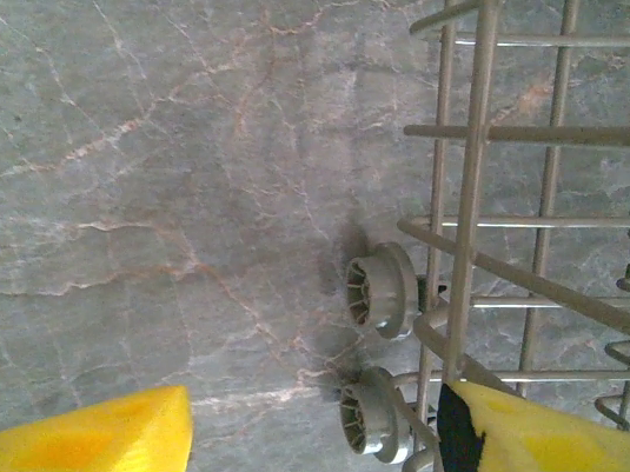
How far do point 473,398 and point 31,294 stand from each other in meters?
0.147

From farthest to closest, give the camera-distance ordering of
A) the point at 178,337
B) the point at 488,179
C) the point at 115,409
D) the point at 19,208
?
the point at 488,179
the point at 178,337
the point at 19,208
the point at 115,409

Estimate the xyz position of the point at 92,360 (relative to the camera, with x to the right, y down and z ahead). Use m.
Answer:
(-0.082, 0.046, 0.167)

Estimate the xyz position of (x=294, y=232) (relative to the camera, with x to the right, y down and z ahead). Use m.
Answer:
(-0.008, -0.001, 0.179)

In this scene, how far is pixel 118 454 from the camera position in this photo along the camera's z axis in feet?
0.215

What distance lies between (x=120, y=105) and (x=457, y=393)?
0.135 m

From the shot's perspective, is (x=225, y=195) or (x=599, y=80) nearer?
(x=225, y=195)

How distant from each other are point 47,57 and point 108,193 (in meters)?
0.046

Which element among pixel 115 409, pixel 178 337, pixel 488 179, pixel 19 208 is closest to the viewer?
pixel 115 409

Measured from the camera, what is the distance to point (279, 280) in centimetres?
18.1

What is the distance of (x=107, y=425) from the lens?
2.86 inches

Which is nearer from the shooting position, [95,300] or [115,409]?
[115,409]

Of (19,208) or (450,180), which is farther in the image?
(450,180)

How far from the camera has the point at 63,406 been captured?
6.59 inches

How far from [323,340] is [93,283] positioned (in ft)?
0.300

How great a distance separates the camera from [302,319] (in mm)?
188

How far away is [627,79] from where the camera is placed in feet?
0.684

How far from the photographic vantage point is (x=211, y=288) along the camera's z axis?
17.4cm

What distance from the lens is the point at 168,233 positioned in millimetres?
166

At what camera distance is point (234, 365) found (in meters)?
0.183

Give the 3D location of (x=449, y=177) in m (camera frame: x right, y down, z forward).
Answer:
(0.056, -0.024, 0.193)

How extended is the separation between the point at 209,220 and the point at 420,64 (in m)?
0.101

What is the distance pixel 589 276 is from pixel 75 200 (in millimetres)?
228
